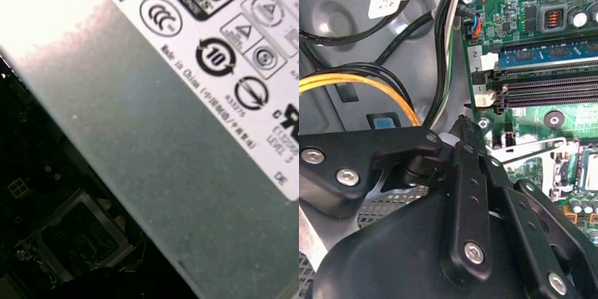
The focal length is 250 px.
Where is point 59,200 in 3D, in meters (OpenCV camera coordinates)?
(-0.062, 0.035, 0.166)

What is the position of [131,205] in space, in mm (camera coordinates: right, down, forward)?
(-2, 8, 34)

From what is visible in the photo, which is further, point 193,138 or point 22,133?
point 22,133

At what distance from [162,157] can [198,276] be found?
0.056 ft

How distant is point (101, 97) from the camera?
3.7 centimetres

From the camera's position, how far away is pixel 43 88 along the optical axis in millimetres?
36

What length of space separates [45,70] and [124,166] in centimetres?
1.9

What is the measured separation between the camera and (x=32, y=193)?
16.4 centimetres

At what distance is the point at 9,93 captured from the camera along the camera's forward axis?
6.62 inches

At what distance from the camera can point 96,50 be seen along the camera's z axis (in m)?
0.038

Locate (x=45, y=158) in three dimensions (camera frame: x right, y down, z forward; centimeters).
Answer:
(-7.2, 0.6, 17.0)

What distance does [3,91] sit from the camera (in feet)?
0.526

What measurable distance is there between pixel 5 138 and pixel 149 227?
168 millimetres

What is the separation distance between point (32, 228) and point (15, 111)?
0.273 feet

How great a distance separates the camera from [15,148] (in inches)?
6.62

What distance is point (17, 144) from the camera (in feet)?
0.554

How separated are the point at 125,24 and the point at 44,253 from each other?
159 millimetres

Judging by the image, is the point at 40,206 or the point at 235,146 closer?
the point at 235,146

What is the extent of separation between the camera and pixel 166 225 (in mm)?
34

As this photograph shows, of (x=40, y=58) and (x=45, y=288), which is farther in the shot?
(x=45, y=288)
